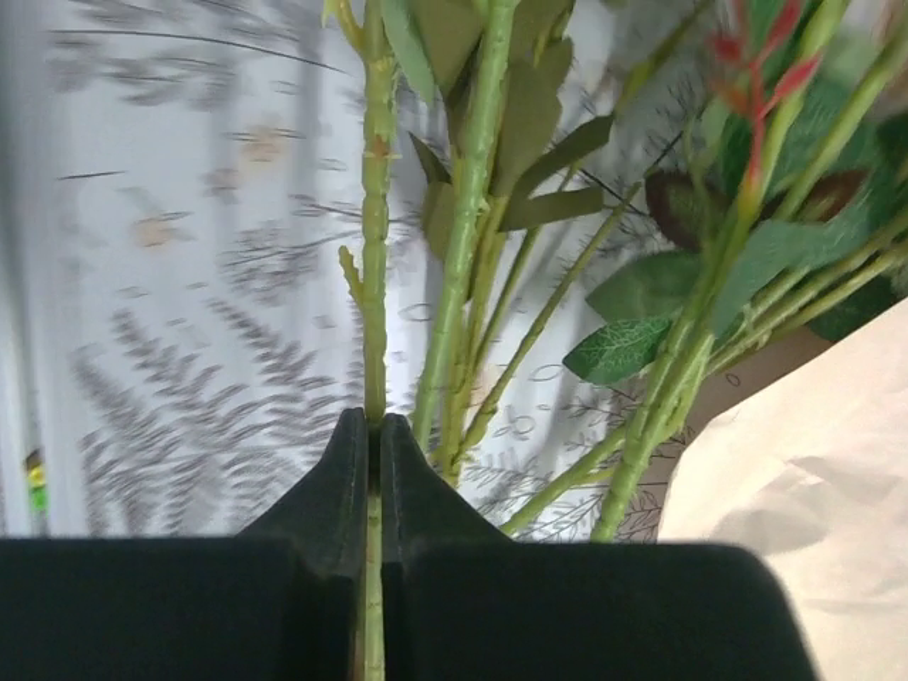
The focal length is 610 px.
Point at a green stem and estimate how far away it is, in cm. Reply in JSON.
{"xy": [488, 102], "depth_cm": 13.8}
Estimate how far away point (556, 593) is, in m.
0.03
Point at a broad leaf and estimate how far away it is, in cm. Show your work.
Pixel: (613, 353)
Opposite edges: (579, 376), (668, 317)
Size in pixels = sqrt((668 - 579)^2 + (376 - 317)^2) = 107 px
True size: about 3.1 cm
Distance from the camera = focal length * true size / size in pixels = 610 * 3.1 / 107 = 17.7 cm
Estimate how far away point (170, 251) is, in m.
0.18
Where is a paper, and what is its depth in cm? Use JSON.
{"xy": [830, 475], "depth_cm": 18.3}
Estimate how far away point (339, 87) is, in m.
0.17
